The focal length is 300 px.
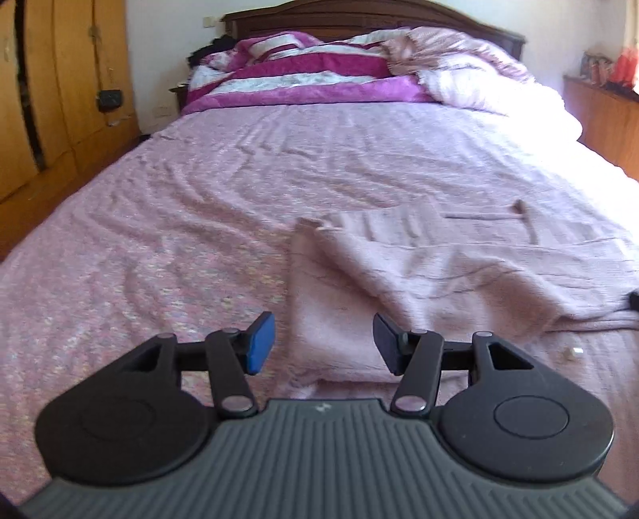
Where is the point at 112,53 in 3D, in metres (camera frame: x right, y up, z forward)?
(-1.616, 1.465, 1.452)

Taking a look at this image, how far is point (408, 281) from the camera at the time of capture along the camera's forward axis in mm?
228

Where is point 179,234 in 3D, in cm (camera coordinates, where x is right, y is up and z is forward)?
(-17.3, 1.4, 32.6)

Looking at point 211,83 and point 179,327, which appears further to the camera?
point 211,83

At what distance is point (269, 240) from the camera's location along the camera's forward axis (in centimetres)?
30.6

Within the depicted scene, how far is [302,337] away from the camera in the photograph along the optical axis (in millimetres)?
187

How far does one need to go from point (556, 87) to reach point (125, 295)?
2.78 metres

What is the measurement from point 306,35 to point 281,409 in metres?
1.93

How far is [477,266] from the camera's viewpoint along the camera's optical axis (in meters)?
0.23

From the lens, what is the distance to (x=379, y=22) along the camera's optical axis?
152.3 centimetres

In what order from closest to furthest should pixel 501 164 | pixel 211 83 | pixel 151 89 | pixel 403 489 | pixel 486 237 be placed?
pixel 403 489
pixel 486 237
pixel 501 164
pixel 211 83
pixel 151 89

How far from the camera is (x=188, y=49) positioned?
5.559 ft

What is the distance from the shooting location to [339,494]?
37 millimetres

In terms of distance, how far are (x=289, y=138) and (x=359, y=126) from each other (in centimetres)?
19.7

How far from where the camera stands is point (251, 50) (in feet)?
4.75

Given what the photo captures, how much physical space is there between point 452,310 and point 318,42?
6.003 feet

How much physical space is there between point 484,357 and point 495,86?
1338mm

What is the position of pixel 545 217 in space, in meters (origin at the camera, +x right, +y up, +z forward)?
(0.304, 0.039, 0.325)

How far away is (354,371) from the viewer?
169 mm

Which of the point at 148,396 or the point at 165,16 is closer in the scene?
the point at 148,396

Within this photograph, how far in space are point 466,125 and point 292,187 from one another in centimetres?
68.4

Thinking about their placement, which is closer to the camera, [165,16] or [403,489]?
[403,489]

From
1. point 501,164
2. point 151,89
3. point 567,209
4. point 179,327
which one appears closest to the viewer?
point 179,327
